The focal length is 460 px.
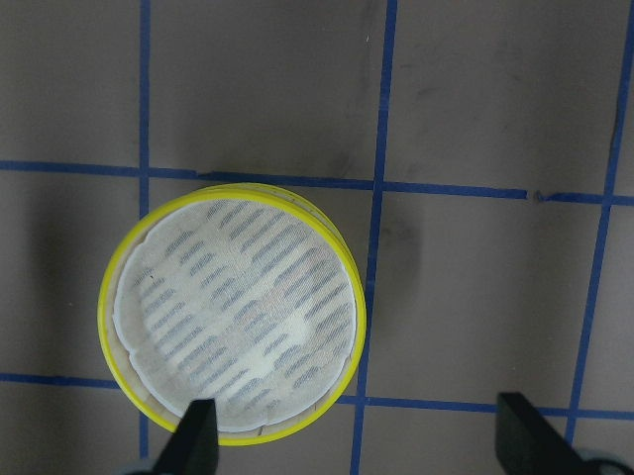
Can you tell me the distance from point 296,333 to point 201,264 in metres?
0.10

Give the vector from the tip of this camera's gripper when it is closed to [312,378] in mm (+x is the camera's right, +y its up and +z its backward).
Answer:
(-20, -70, -254)

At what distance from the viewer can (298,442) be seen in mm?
525

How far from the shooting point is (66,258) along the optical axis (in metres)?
0.49

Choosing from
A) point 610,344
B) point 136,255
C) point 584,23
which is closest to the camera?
point 136,255

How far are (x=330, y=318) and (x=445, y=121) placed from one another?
0.23 metres

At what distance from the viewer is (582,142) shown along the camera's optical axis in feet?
1.53

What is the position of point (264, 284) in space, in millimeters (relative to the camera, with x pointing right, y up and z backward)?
(-51, -44, -406)

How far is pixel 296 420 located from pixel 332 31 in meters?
0.37

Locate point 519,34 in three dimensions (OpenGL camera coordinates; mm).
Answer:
(194, 198, -451)

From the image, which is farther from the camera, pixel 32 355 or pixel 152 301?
pixel 32 355

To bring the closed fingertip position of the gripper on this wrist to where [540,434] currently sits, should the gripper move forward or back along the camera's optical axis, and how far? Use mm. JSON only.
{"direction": "back", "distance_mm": 42}

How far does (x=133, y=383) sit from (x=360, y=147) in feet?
1.01

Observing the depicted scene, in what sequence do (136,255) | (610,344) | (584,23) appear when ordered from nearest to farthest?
1. (136,255)
2. (584,23)
3. (610,344)

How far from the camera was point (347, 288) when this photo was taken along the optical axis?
40.3 centimetres

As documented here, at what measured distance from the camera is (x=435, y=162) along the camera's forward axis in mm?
472

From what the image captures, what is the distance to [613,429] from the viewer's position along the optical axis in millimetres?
515

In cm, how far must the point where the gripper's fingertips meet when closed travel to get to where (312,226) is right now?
20.9

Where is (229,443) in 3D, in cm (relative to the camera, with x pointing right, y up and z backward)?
(-7.8, -17.4, -38.0)

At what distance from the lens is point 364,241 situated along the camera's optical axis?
48.6cm

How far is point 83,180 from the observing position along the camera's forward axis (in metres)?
0.48

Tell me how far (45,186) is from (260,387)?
310 millimetres

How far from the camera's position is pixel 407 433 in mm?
520

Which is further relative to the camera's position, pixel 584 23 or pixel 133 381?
pixel 584 23

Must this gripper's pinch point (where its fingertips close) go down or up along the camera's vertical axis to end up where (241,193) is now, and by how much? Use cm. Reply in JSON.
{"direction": "up", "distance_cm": 9.2}

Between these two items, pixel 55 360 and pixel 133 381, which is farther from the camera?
pixel 55 360

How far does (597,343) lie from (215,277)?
415mm
